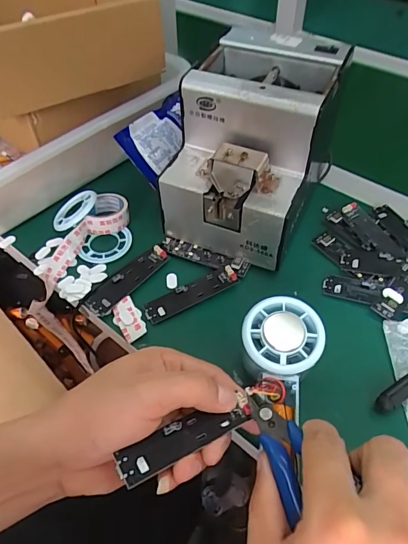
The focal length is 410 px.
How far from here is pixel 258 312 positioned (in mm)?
301

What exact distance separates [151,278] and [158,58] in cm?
27.1

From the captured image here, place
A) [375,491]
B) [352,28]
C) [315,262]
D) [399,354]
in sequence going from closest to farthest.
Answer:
[375,491], [399,354], [315,262], [352,28]

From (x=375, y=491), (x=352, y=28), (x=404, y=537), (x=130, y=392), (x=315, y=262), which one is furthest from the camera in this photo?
(x=352, y=28)

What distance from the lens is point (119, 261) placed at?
0.41 m

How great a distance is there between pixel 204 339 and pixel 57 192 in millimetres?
249

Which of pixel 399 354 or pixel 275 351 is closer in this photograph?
pixel 275 351

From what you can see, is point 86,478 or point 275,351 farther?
point 275,351

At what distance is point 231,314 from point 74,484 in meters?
0.18

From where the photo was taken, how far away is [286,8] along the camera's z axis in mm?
695

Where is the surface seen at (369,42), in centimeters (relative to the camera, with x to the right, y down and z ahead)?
(32.9, -45.6, 80.6)

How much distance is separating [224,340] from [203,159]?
0.17 meters

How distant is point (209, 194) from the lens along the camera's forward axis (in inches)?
14.21

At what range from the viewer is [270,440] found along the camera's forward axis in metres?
0.25

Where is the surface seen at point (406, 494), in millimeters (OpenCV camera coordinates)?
(94, 103, 188)

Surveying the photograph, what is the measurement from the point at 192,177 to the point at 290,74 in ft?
0.46

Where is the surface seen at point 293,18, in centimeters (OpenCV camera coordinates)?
(15.9, -45.1, 72.4)

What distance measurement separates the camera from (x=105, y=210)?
457 millimetres

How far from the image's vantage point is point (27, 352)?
70.3 centimetres

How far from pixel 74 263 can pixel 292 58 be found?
0.949ft

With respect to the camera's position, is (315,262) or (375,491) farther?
(315,262)

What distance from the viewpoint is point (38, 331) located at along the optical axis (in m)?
0.75

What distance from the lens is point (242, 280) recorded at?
0.39 m
